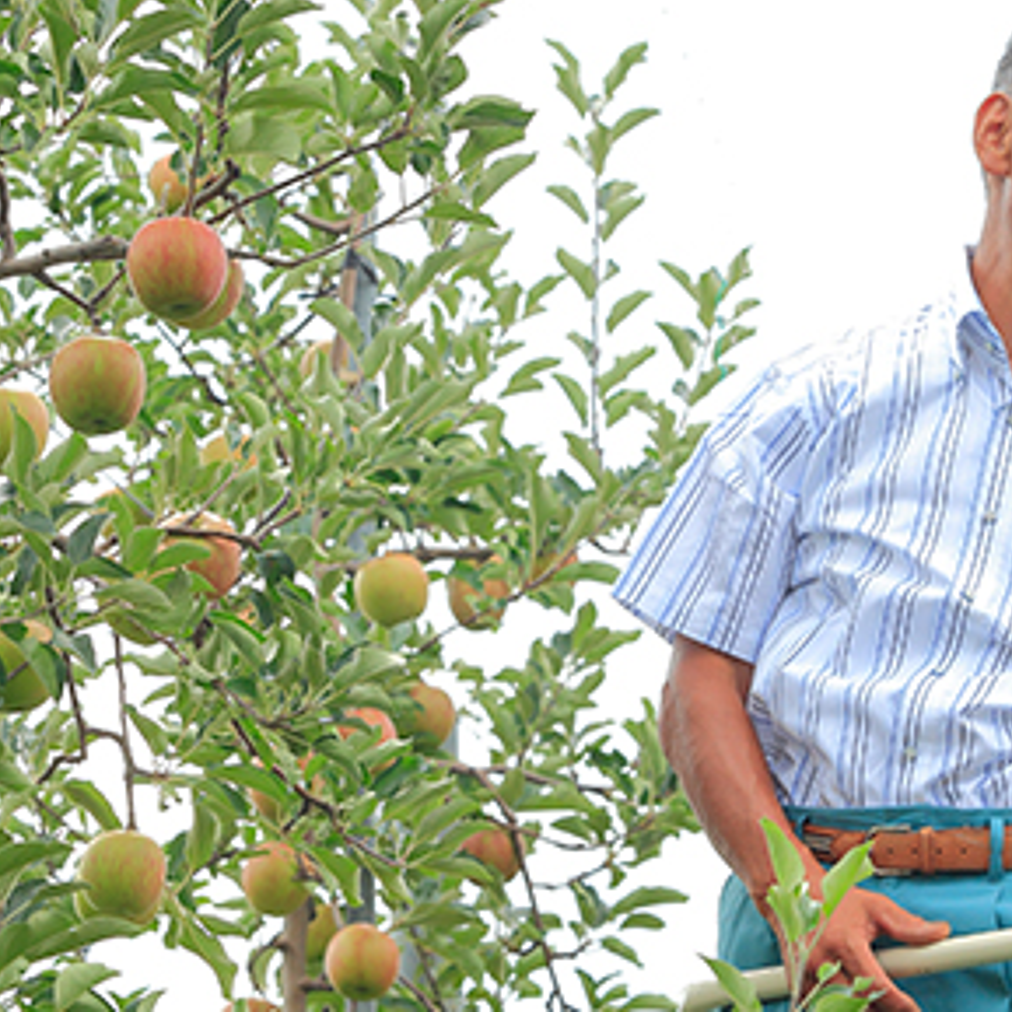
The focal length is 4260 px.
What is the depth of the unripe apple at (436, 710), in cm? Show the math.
Endpoints: (424, 681), (434, 747)
Real size ≈ 6.6 cm
Size in pixels = sqrt((434 - 424)^2 + (747 - 681)^2) = 67 px
Depth = focal length * real size / size in pixels = 4260 * 6.6 / 67 = 419.6 cm
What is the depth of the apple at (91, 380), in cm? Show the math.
Endpoints: (96, 335), (96, 436)
Real size ≈ 8.2 cm
Size in pixels = 436 - 335 = 101 px
Depth = focal length * real size / size in pixels = 4260 * 8.2 / 101 = 345.9 cm
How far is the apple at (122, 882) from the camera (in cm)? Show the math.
Endpoints: (124, 829), (124, 920)
Real size ≈ 7.3 cm
Size in pixels = 920 - 829 = 91 px
Depth = focal length * real size / size in pixels = 4260 * 7.3 / 91 = 341.7 cm
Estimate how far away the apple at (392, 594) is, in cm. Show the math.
Endpoints: (353, 589), (429, 589)
Real size ≈ 7.3 cm
Size in pixels = 429 - 353 = 76 px
Depth = focal length * real size / size in pixels = 4260 * 7.3 / 76 = 409.2 cm
